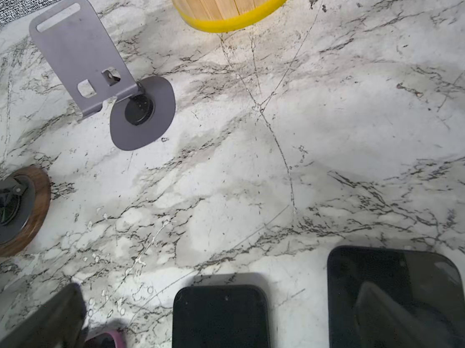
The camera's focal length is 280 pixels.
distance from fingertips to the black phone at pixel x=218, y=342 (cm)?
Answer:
12.4 centimetres
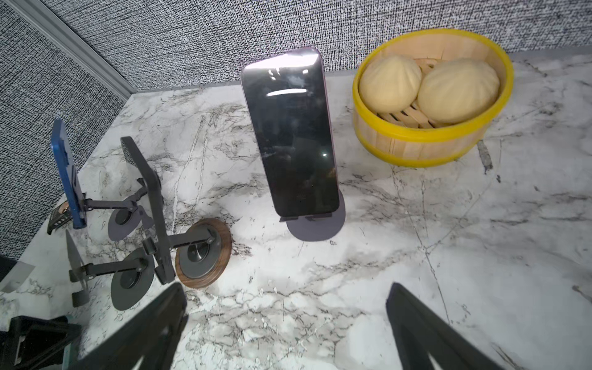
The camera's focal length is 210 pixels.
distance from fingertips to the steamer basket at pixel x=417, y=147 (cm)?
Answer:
22.2 centimetres
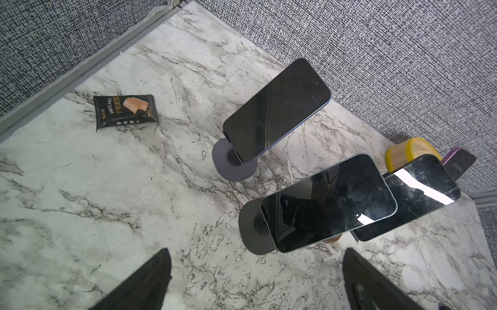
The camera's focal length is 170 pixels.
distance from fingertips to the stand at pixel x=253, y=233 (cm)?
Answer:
19.1 centimetres
